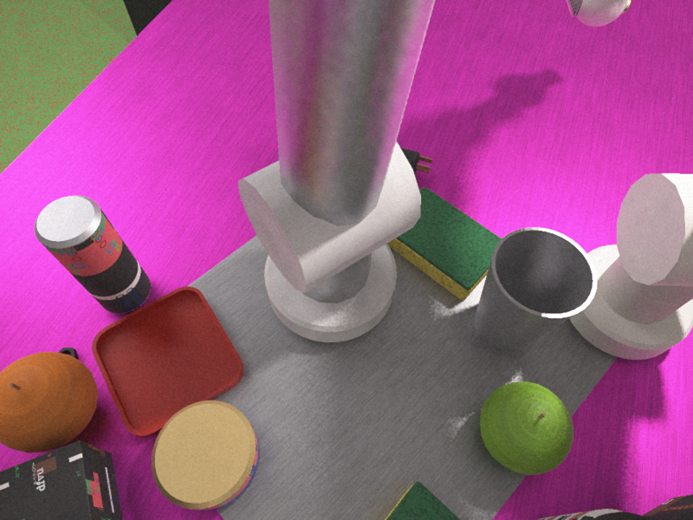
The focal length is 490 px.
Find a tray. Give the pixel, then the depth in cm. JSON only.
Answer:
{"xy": [165, 360], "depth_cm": 47.5}

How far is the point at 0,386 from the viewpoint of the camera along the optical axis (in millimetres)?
390

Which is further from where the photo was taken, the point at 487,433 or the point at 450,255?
the point at 450,255

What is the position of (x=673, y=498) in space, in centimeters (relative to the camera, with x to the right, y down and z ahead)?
(27.9, 20.4, 41.9)

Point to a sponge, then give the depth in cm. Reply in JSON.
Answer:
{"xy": [448, 245], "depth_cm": 51.4}

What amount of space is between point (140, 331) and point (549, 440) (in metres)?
0.385

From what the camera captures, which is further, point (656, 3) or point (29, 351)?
point (656, 3)

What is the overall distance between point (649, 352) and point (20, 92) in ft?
7.565

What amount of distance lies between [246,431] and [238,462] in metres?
0.025

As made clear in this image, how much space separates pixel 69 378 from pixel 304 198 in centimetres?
25.5

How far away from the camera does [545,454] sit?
1.254ft

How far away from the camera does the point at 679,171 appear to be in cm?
61.4

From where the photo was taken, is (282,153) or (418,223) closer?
(282,153)

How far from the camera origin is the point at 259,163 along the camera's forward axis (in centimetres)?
60.9

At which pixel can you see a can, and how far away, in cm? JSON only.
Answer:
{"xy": [93, 252], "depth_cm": 41.0}

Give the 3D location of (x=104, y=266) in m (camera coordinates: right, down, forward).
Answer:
(-0.212, 0.006, 0.430)

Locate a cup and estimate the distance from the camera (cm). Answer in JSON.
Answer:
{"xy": [535, 283], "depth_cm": 47.7}

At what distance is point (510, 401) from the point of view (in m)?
0.400

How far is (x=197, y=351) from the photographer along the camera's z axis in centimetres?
47.9

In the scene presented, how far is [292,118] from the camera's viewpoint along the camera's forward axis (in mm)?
266

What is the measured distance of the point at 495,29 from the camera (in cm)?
75.2
